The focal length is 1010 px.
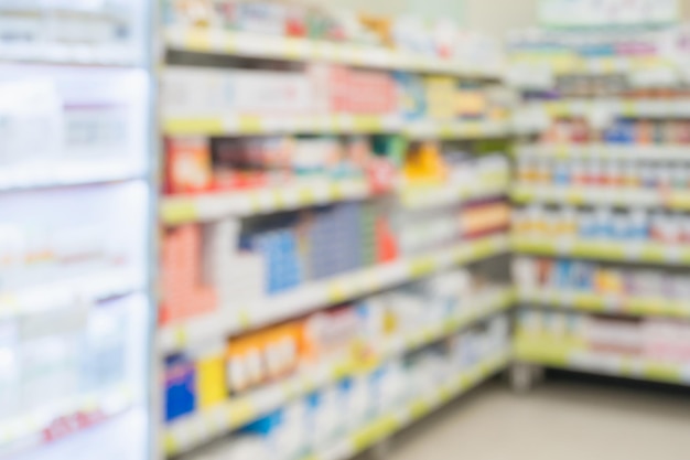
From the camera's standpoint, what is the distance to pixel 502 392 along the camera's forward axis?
18.6ft

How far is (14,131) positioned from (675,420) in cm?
384

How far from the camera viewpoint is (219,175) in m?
3.55

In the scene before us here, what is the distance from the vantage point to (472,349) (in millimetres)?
5246

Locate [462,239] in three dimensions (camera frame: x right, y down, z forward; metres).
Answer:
(0.59, 0.05, 5.13)

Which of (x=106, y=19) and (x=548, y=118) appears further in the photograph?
(x=548, y=118)

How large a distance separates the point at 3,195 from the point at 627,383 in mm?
4121

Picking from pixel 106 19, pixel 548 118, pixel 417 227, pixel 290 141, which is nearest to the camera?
pixel 106 19

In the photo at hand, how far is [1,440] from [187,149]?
110cm

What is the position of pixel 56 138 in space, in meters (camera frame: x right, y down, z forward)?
(-0.78, -0.25, 2.74)

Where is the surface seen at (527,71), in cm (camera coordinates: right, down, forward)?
(99, -86, 550)

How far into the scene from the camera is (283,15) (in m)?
3.67

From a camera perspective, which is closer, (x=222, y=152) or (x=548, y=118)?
(x=222, y=152)

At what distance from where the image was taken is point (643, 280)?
17.6ft

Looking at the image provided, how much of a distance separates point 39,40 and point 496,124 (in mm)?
3255

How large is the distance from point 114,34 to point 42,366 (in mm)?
926

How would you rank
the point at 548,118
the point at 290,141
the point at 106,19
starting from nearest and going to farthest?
the point at 106,19, the point at 290,141, the point at 548,118

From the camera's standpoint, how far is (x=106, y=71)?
288 centimetres

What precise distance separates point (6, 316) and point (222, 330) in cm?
93

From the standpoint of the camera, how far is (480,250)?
5.25m

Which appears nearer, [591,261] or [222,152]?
[222,152]

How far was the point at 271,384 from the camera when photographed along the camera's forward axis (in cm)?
365

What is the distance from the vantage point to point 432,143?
4918mm
